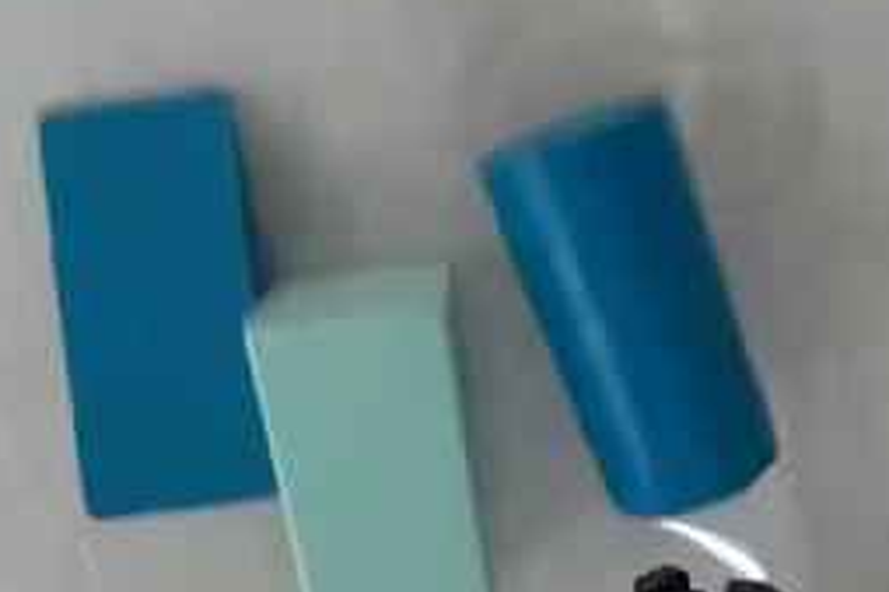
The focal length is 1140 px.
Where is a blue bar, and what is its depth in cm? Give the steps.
Location: (152, 303)
Endpoints: (139, 99), (187, 510)
Apparent span = √((187 − 139)² + (510 − 99)²) = 414 px
True span ≈ 6.2 cm
Distance = focal length × true span / apparent span = 1140 × 6.2 / 414 = 17.1 cm
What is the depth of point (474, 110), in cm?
18.3
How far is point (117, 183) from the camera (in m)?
0.168
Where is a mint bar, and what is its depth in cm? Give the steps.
Location: (376, 471)
Endpoints: (277, 489), (471, 461)
Apparent span = √((471 − 277)² + (489 − 461)²) = 196 px
True span ≈ 2.8 cm
Distance = focal length × true span / apparent span = 1140 × 2.8 / 196 = 16.3 cm
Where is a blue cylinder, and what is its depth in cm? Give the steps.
Location: (631, 306)
Endpoints: (567, 122), (707, 507)
Apparent span = √((707 − 567)² + (507 − 122)²) = 410 px
True span ≈ 6.1 cm
Distance = focal length × true span / apparent span = 1140 × 6.1 / 410 = 17.0 cm
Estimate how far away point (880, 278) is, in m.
0.202
